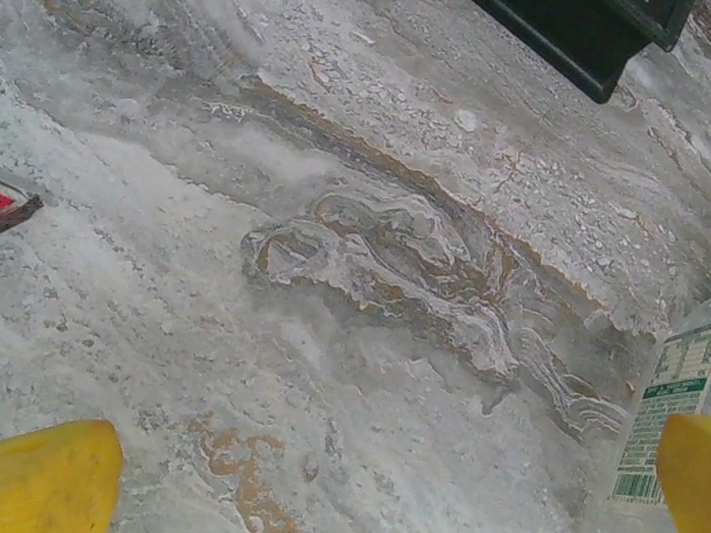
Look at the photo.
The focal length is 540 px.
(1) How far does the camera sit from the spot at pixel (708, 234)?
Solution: 10 inches
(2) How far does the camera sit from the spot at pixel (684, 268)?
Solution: 9 inches
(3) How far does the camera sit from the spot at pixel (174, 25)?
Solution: 8 inches
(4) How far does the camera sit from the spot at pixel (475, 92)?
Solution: 9 inches
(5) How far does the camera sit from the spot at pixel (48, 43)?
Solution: 7 inches
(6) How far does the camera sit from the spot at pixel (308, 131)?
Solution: 8 inches
